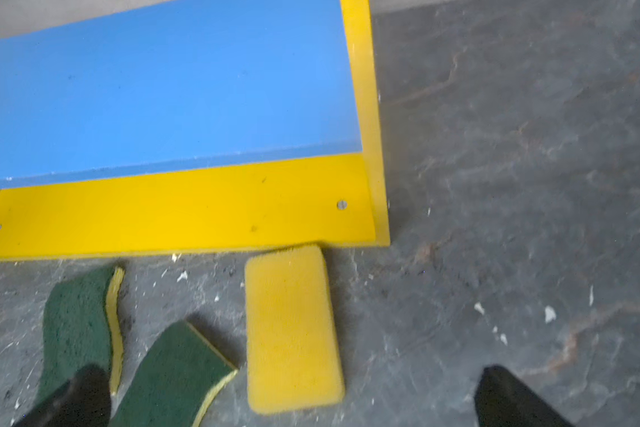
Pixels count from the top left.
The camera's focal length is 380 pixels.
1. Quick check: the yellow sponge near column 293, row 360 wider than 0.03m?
Yes.
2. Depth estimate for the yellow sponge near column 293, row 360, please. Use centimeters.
Approx. 28.3cm.
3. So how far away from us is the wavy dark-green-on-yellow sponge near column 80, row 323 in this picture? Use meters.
Approx. 0.349m.
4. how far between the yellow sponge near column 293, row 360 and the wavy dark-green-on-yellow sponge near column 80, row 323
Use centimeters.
Approx. 20.9cm.
